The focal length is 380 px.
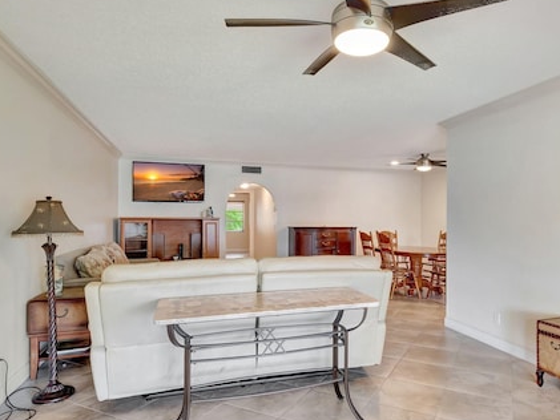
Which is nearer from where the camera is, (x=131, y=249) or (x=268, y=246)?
(x=131, y=249)

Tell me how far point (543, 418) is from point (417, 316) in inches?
103

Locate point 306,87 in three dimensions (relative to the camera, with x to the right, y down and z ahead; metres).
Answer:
(0.25, -1.08, 3.40)

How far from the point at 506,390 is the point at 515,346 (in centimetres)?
84

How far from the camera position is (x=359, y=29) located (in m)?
1.85

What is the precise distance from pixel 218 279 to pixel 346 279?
36.7 inches

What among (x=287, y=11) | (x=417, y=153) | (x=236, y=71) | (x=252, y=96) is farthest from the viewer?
(x=417, y=153)

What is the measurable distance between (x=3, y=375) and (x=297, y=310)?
2120 mm

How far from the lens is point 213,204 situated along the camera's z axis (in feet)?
26.0

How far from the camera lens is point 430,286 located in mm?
6192

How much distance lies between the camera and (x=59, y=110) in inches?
158

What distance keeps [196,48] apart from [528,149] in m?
2.93

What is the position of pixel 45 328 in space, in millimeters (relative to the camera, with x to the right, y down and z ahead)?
(-1773, 922, 3175)

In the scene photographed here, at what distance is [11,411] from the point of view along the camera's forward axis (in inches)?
105

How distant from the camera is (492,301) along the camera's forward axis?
3626mm

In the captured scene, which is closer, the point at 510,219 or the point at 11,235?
the point at 11,235

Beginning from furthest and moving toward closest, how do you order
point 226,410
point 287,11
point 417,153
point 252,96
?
point 417,153
point 252,96
point 226,410
point 287,11

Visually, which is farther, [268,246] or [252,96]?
[268,246]

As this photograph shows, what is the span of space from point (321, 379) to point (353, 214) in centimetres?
573

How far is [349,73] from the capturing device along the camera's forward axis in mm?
3066

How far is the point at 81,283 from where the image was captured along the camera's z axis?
3797mm

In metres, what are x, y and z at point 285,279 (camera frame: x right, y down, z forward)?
(0.05, 0.51, 2.76)

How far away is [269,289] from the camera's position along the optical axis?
275 centimetres
